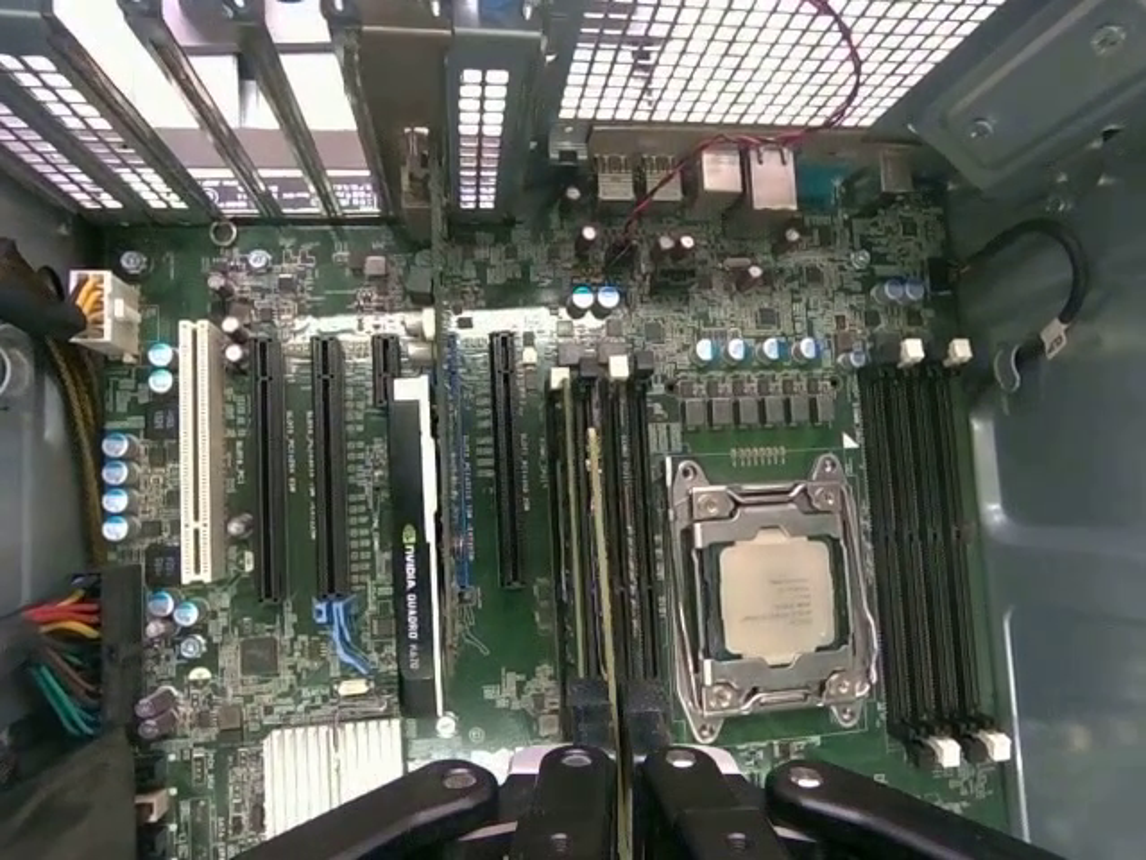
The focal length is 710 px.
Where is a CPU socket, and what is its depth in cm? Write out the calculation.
Pixel: (774, 601)
Edge pixels: (669, 601), (864, 586)
Span in the image = √((864 − 669)² + (601 − 586)²) = 196 px
Physical span ≈ 7.7 cm
Distance from the camera = focal length × physical span / span in the image = 710 × 7.7 / 196 = 27.9 cm
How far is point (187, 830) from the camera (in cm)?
23.1
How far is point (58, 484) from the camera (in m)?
0.220
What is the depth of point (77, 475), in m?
0.231
